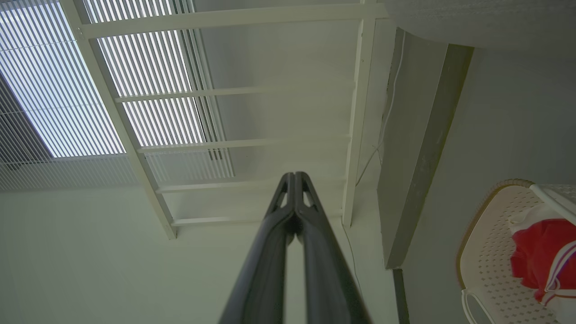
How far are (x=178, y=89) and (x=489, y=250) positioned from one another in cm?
99.5

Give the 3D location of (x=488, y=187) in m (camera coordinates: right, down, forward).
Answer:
(0.493, 0.065, 0.531)

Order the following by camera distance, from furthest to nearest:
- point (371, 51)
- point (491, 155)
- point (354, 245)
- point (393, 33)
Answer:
point (354, 245), point (393, 33), point (371, 51), point (491, 155)

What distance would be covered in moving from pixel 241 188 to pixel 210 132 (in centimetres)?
33.6

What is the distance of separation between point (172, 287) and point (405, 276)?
1.065 metres

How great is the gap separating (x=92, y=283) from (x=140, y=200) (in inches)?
16.98

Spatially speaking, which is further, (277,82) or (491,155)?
(277,82)

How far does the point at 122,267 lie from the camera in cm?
102.0

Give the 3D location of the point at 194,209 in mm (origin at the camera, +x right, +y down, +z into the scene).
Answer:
(-462, 238, 1077)

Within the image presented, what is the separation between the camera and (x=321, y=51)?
0.899 metres

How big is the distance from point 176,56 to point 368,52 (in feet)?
2.100

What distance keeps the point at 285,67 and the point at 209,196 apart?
70.9 cm

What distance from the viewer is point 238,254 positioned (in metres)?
1.032

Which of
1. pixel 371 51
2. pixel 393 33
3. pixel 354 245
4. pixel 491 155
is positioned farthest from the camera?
pixel 354 245

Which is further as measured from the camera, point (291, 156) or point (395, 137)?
point (291, 156)

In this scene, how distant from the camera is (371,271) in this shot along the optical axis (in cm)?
101.2

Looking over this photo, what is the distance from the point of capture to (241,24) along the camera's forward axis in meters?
0.643

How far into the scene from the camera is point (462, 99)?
601 millimetres

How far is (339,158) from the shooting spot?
112.9 cm

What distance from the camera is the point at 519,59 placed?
42.7 centimetres

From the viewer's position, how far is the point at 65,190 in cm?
115.5

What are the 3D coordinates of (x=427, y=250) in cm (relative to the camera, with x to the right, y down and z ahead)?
(51.6, 33.4, 80.9)

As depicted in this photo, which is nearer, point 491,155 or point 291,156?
point 491,155
